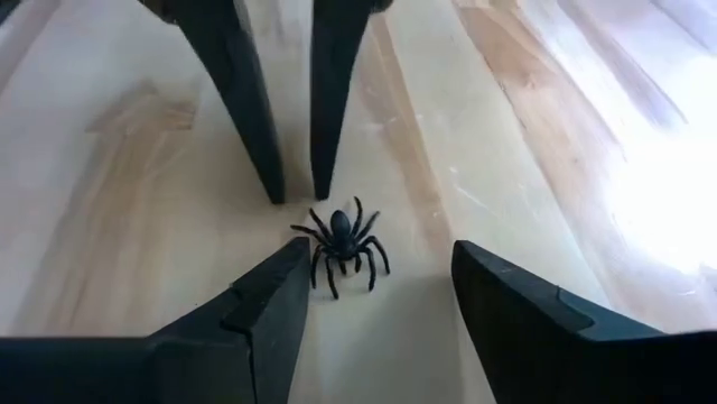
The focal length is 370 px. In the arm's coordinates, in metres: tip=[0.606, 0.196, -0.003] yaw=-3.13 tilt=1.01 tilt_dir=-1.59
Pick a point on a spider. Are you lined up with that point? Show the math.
Spider: at (341, 242)
Going straight down, the gripper lands at: (392, 264)
Error right in the image ≈ -0.015 m
Error up in the image ≈ 0.001 m
Image right, in the arm's axes = (cos(yaw), sin(yaw)) = (cos(-3.13), sin(-3.13)) = (-1.000, -0.012)
Image up, in the arm's axes = (-sin(yaw), cos(yaw)) = (0.012, -1.000)
Move = error right · image right + error up · image up = -0.015 · (-1.000, -0.012) + 0.001 · (0.012, -1.000) = (0.015, -0.001) m
Target = tip + move = (0.606, 0.196) + (0.015, -0.001) = (0.621, 0.195) m
Distance to move = √(0.015² + (-0.001)²) = 0.015 m
Lined up (within 0.02 m)? 0.015 < 0.02, so yes
